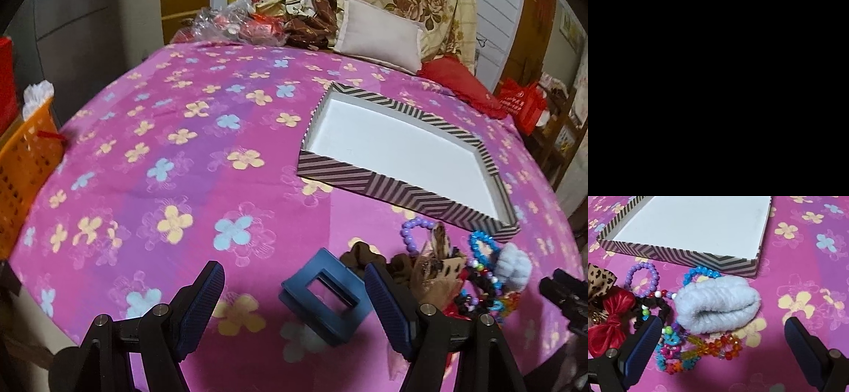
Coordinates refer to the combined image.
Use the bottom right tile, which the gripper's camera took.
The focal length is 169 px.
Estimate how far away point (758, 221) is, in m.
0.279
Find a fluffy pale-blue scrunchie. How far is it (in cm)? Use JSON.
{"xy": [718, 301], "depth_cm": 14.8}
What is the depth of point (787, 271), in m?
0.211
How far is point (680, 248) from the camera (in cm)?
26.7
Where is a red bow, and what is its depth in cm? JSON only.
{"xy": [611, 325], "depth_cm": 17.1}
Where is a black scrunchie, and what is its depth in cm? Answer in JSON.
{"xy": [653, 303], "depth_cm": 19.9}
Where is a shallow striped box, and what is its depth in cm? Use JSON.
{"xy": [680, 253], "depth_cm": 21.7}
